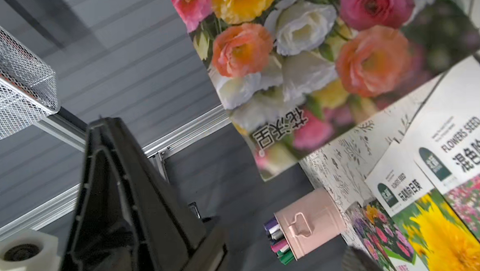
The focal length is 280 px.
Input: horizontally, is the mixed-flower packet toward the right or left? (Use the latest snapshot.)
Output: Right.
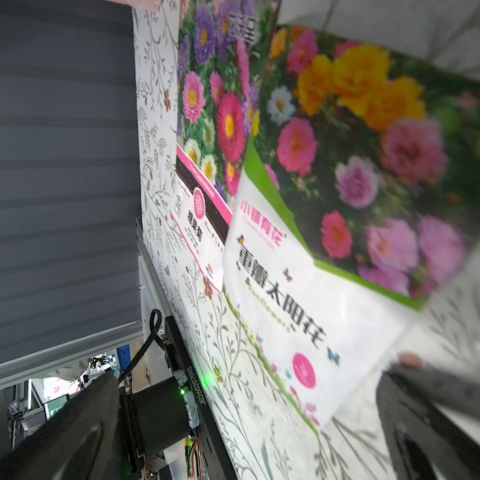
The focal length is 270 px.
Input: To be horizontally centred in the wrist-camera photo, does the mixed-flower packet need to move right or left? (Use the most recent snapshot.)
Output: Left.
